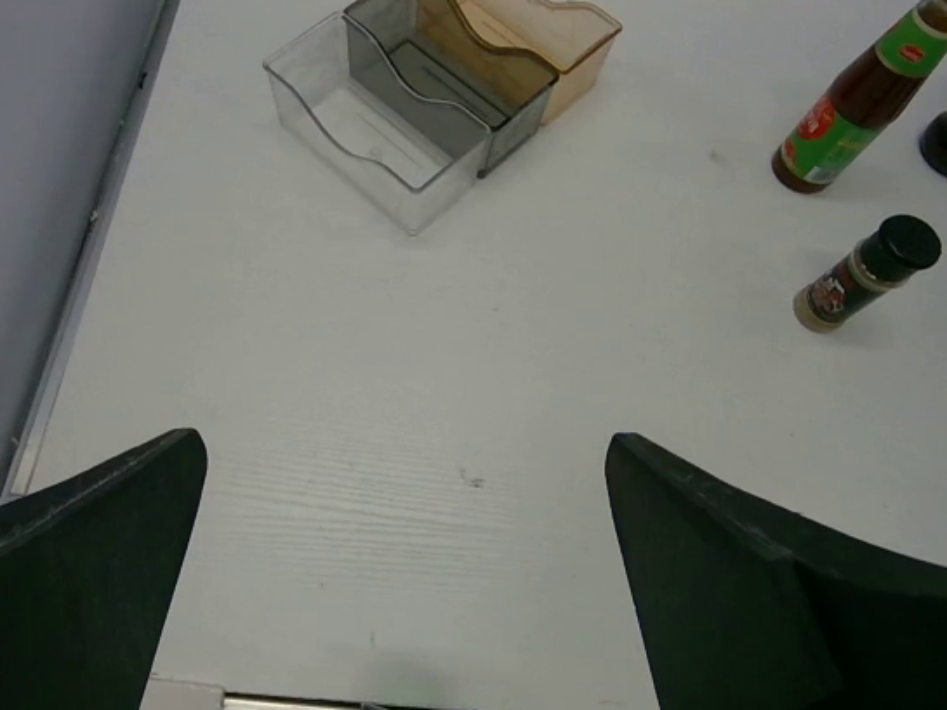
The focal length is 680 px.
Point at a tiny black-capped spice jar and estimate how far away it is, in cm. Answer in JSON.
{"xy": [902, 247], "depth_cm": 42.6}
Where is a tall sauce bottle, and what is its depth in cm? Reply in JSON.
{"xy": [876, 87], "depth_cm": 47.2}
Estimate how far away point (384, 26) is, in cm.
56.5
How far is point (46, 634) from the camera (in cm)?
8.8
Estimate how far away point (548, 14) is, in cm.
57.9
